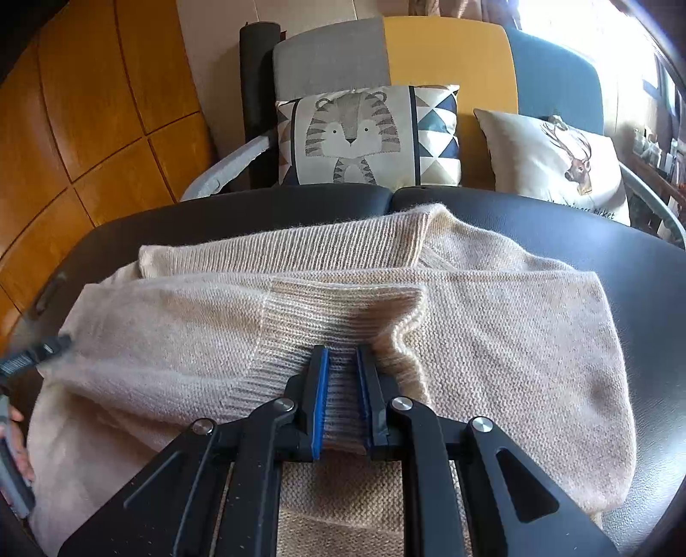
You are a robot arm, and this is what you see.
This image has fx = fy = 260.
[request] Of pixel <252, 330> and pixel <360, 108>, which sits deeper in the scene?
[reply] pixel <360, 108>
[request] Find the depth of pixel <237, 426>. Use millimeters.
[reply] 74 mm
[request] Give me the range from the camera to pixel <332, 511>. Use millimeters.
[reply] 78 mm
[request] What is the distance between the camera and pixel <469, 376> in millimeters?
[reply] 103 mm
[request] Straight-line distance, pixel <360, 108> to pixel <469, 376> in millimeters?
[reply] 681 mm
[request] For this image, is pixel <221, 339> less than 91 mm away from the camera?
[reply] no
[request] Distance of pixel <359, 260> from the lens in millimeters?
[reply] 165 mm
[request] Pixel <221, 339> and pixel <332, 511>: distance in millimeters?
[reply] 106 mm
